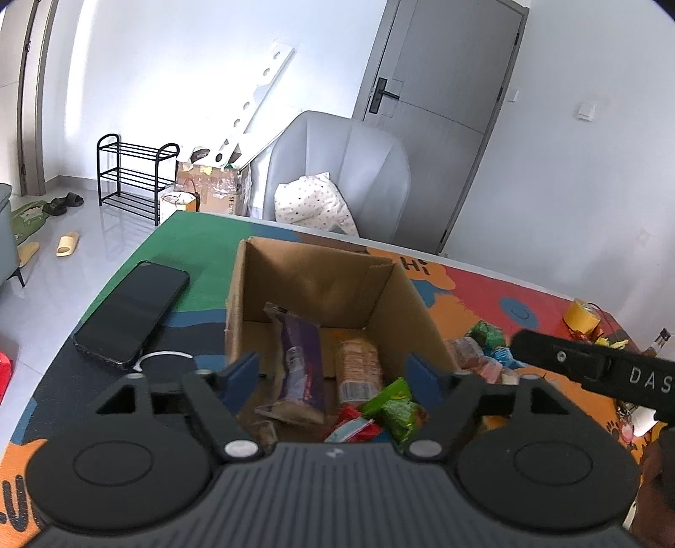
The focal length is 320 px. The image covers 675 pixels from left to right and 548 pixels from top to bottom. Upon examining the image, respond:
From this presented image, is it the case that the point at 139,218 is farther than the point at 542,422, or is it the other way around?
the point at 139,218

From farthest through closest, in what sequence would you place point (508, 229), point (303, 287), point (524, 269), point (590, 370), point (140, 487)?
1. point (508, 229)
2. point (524, 269)
3. point (303, 287)
4. point (590, 370)
5. point (140, 487)

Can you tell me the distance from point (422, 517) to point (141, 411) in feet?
0.23

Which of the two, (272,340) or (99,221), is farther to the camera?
(99,221)

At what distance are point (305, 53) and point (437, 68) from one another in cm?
79.5

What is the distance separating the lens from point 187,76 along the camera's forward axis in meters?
1.50

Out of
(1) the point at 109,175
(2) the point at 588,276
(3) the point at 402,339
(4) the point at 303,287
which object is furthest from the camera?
(1) the point at 109,175

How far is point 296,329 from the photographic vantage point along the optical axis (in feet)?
0.94

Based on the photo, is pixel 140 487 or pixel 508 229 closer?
pixel 140 487

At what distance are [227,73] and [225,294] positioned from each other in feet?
5.91

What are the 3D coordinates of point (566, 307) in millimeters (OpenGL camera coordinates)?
(561, -60, -600)

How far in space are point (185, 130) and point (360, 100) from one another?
112.4cm

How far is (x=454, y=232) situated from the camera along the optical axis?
6.752 feet

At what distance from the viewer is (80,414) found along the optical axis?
185mm

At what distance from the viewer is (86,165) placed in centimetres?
178.1

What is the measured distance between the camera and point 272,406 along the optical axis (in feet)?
0.70

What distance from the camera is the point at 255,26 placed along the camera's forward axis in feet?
4.44

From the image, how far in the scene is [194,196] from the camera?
1615 mm

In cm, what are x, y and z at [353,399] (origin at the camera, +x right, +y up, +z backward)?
(1.7, -9.5, -24.2)

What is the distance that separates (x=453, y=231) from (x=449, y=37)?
1.33 m

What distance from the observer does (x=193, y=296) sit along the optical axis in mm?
343

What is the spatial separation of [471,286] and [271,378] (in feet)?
1.37

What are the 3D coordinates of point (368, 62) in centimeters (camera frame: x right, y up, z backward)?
(21.3, 129.3, -150.3)
